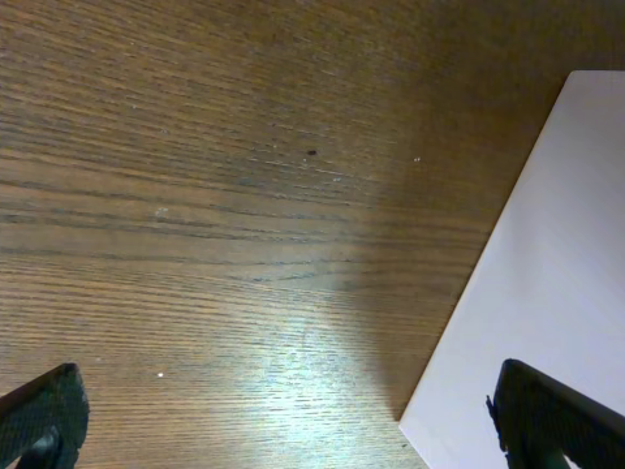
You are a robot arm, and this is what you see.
**Question:** Can you tell how much farther the camera is from point [416, 369] than from point [570, 427]?
(A) 3.3 inches
(B) 1.1 inches
(C) 5.7 inches
(D) 1.9 inches
**Answer:** C

**Question:** Point [335, 261] vs point [172, 41]: how much deeper into the scene is the first?
(A) 2.0 inches
(B) 3.6 inches
(C) 1.1 inches
(D) 0.6 inches
**Answer:** A

**Question:** Checking: how far is point [335, 261] from point [570, 427]?
(A) 1.3 inches
(B) 0.7 inches
(C) 2.4 inches
(D) 4.3 inches
**Answer:** D

**Question:** Between point [427, 345] and point [172, 41], what's the distance?
(A) 15.0 inches
(B) 3.2 inches
(C) 6.9 inches
**Answer:** C

